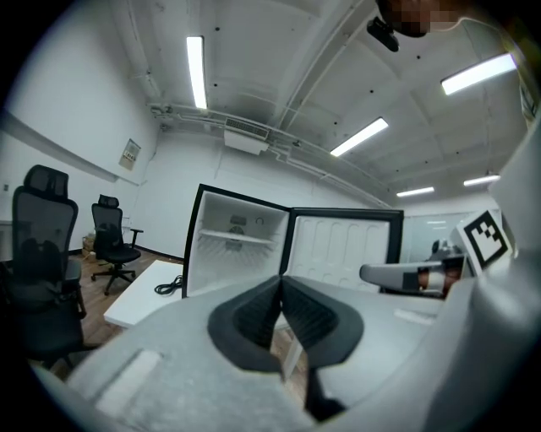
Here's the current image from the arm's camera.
**Quick one: depth of point x=229, y=131?
a: 2.2 m b: 5.2 m c: 3.4 m d: 1.5 m**
a: 2.2 m

**Work out how far point x=169, y=128 is from the camera's viewpoint.
a: 5.0 m b: 1.1 m c: 0.5 m d: 2.4 m**
d: 2.4 m

**Point x=361, y=246: less than 0.2 m from camera?
a: No b: Yes**
a: No

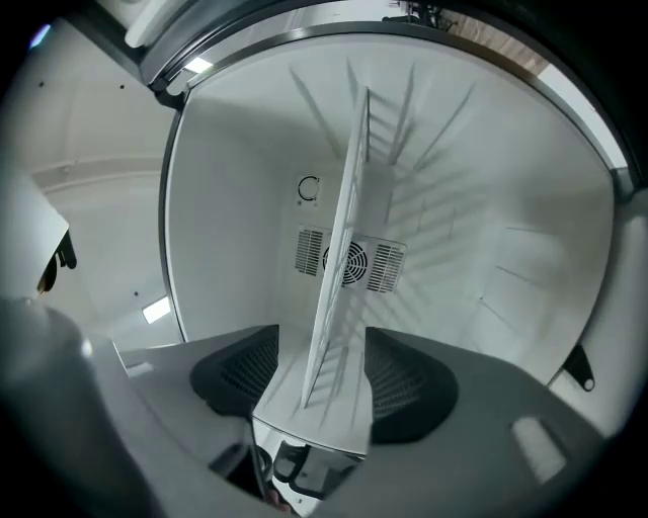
**Quick one: depth of the round fan vent at pixel x=355, y=263?
a: 0.3 m b: 0.1 m**
a: 0.3 m

**Work out how far point x=306, y=314 is from the camera's viewpoint. Roughly is fine.**
0.3 m.

**Point x=235, y=217: less than 0.13 m from camera?
a: No b: Yes**
a: No

